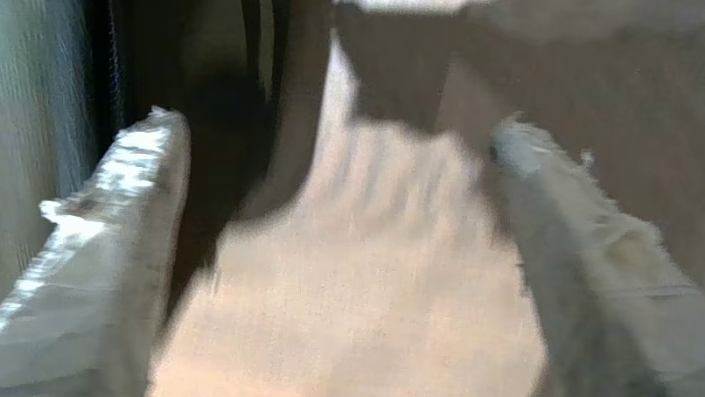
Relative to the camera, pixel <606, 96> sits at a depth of 280 millimeters.
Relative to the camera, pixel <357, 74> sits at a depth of 281 millimeters.
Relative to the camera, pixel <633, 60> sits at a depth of 272 millimeters.
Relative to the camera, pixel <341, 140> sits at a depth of 299 millimeters.
